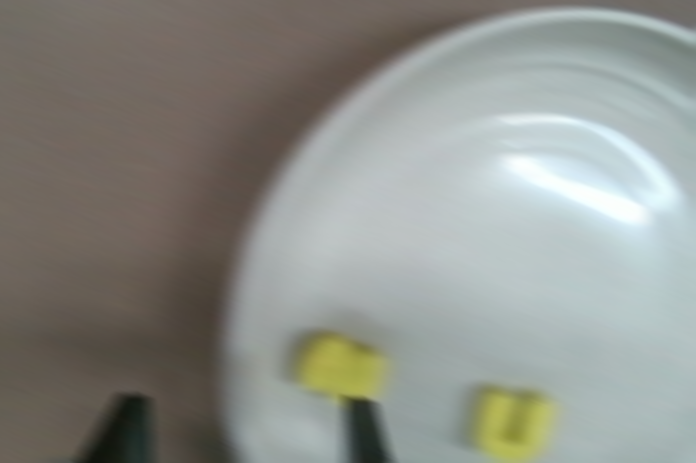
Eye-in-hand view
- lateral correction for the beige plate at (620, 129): Right.
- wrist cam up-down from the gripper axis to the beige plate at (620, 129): 77 millimeters up.
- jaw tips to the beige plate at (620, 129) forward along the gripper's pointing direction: 49 millimeters.
